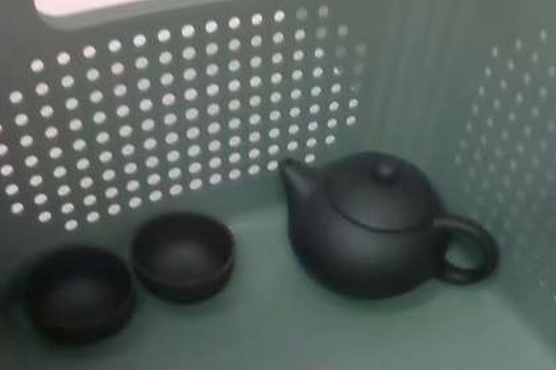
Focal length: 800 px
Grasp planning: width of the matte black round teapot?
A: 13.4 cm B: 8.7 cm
B
